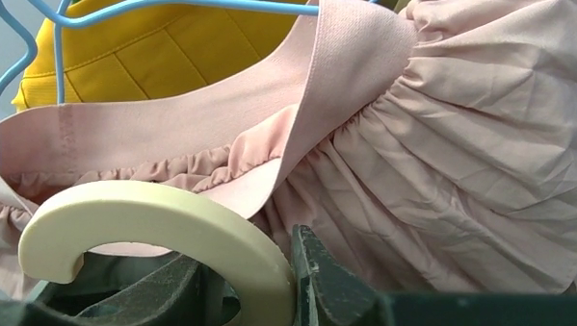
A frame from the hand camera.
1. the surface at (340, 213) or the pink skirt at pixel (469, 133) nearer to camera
pink skirt at pixel (469, 133)
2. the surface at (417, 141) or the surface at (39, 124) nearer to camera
surface at (417, 141)
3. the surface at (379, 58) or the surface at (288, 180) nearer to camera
surface at (379, 58)
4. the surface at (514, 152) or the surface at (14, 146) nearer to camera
surface at (514, 152)
